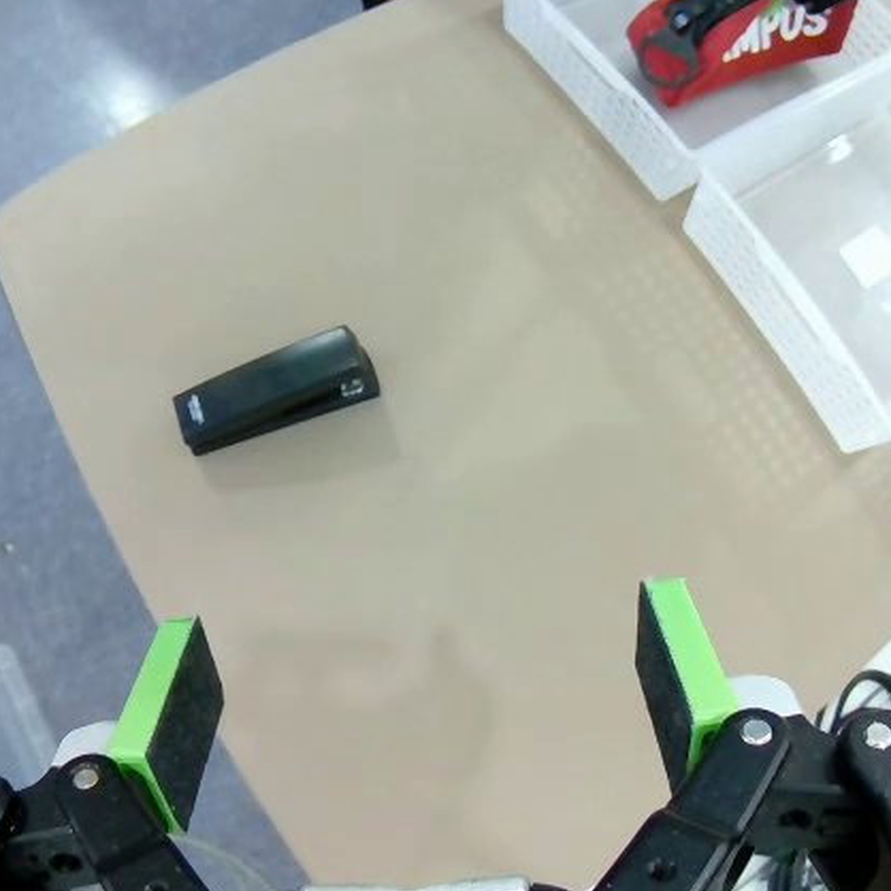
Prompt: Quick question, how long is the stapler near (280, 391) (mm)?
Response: 115 mm

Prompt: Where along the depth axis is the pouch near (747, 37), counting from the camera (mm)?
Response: 472 mm

